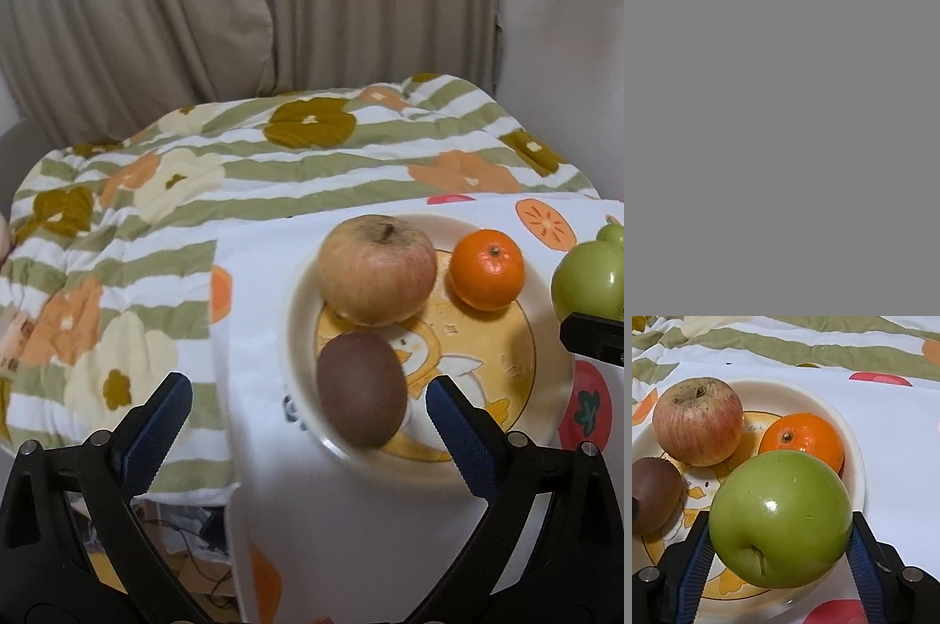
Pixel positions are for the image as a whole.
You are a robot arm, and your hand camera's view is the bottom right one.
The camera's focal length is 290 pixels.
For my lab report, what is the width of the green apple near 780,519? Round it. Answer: 2 inches
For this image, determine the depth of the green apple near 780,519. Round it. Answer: 3 inches
